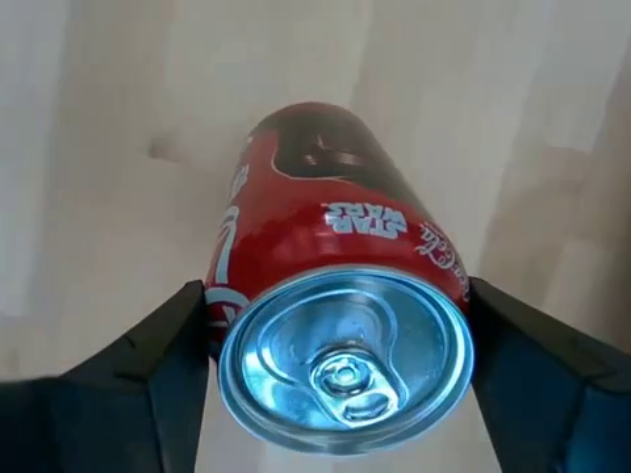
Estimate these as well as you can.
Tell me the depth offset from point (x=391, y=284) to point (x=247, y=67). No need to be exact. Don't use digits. Twelve centimetres
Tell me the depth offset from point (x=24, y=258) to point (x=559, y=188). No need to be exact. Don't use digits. Four centimetres
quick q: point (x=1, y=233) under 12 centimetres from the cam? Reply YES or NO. NO
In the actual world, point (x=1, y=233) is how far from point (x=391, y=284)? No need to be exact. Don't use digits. Twenty-one centimetres
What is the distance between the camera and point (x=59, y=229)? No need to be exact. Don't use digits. Twenty-one centimetres
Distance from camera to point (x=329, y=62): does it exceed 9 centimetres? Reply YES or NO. YES
